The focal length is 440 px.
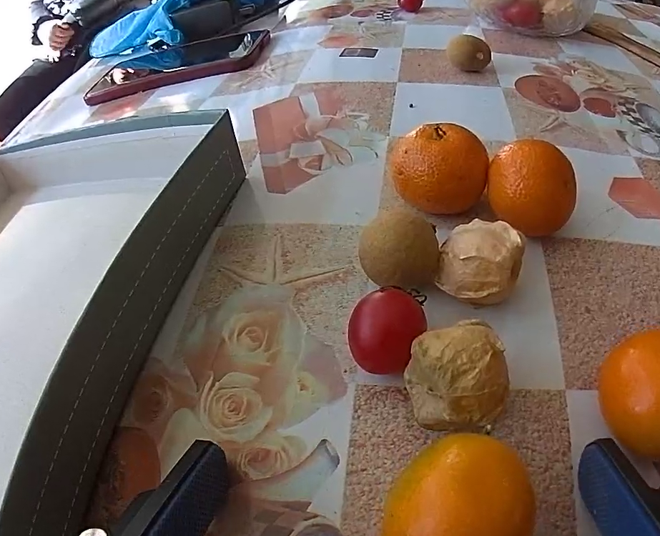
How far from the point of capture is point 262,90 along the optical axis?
10.52 inches

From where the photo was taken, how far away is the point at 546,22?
287 mm

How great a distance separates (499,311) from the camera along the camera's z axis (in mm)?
134

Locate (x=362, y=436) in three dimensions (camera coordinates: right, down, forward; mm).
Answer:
(8, 46, 114)

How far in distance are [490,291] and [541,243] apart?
1.77 inches

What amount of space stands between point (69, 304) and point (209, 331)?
7.4cm

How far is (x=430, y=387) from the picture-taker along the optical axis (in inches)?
4.07

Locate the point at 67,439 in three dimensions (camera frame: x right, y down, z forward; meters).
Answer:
(-0.076, 0.044, 0.101)

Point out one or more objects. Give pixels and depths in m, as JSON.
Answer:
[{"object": "phone", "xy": [177, 65], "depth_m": 0.322}, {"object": "lone kiwi", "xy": [468, 52], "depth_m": 0.242}, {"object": "brown kiwi", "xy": [399, 249], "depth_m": 0.133}, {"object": "small tomato", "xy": [410, 1], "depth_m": 0.353}, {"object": "red tomato", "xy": [386, 331], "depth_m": 0.114}]

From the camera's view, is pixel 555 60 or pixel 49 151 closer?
pixel 49 151

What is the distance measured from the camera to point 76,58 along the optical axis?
111.7cm

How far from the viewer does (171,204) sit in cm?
14.7

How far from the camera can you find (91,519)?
0.347 ft

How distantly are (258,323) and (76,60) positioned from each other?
1435 millimetres

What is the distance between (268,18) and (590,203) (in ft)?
1.232

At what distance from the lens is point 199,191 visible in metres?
0.163

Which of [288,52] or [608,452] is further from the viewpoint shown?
[288,52]
